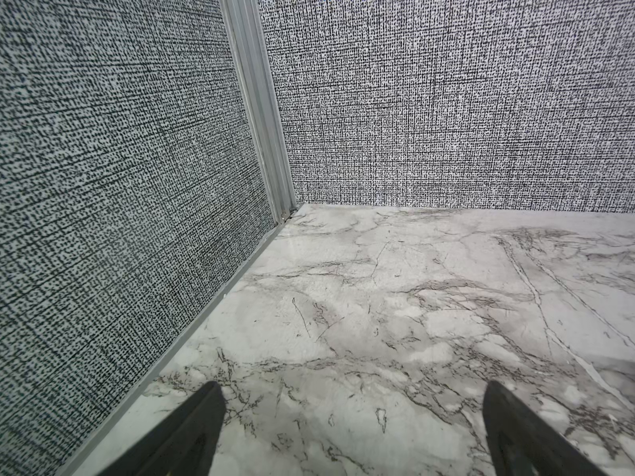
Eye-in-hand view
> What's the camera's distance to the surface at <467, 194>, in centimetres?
45.1 centimetres or so.
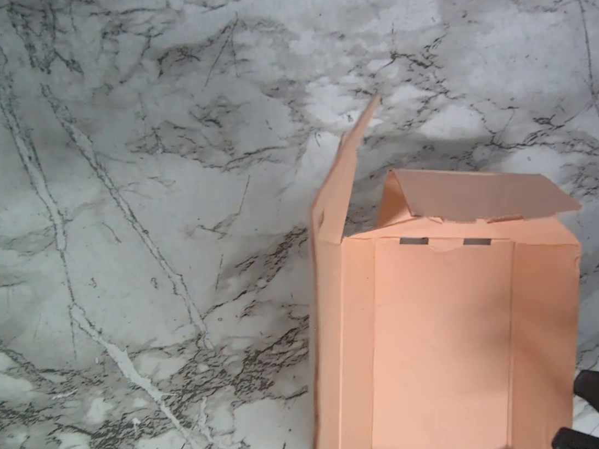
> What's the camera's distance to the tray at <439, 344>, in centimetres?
22.0 centimetres or so.
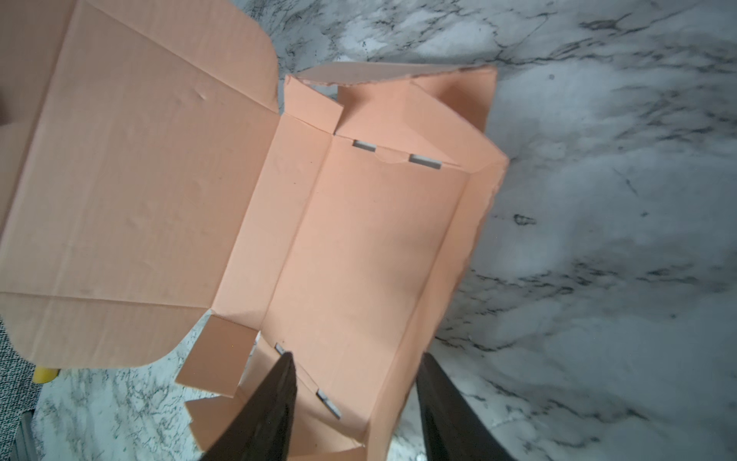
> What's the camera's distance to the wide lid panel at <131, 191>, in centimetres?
12.4 centimetres or so.
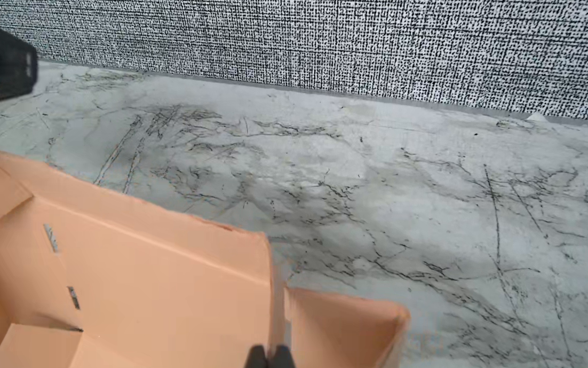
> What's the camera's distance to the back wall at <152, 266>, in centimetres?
15.4 centimetres or so.
